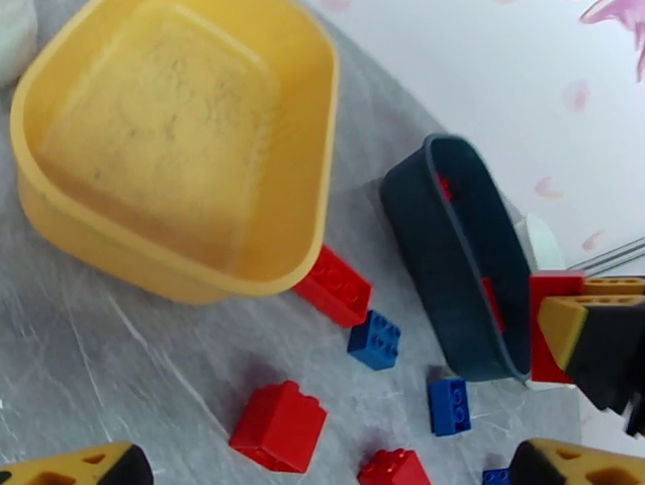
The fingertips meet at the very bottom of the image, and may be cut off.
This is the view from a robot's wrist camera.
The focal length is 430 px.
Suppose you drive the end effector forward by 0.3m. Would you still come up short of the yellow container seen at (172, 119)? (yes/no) no
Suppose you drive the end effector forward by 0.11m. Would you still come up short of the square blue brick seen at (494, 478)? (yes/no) yes
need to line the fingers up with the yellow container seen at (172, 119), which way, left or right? Left, I think.
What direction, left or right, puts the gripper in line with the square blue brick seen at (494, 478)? Easy: right.
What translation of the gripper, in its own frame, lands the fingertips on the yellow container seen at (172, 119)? Shift 0.103m left, 0.050m up and 0.202m forward.
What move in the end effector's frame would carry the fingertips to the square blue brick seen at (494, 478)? You'd move 0.161m right, 0.273m down and 0.160m forward.
